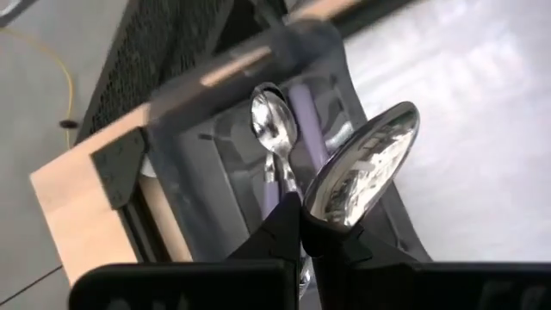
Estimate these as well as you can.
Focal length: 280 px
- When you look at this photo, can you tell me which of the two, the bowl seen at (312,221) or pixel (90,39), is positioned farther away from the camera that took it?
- Looks like pixel (90,39).
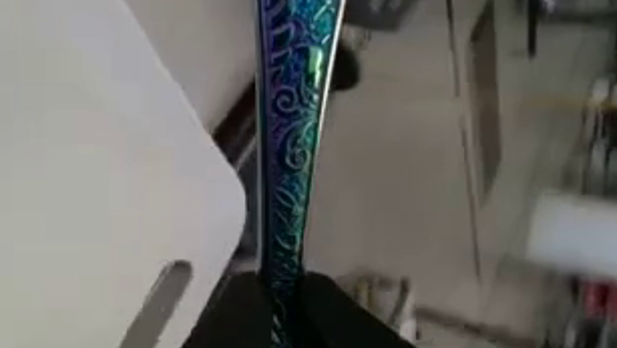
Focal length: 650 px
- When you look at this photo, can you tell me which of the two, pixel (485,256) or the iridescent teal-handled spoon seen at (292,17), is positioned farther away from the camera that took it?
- Looks like pixel (485,256).
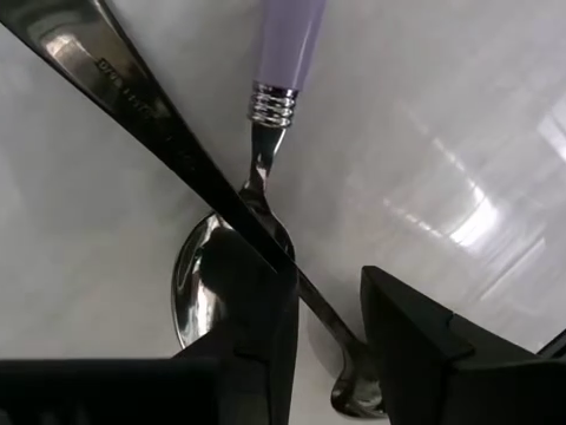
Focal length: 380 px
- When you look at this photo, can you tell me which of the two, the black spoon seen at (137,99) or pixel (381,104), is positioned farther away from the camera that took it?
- Looks like pixel (381,104).
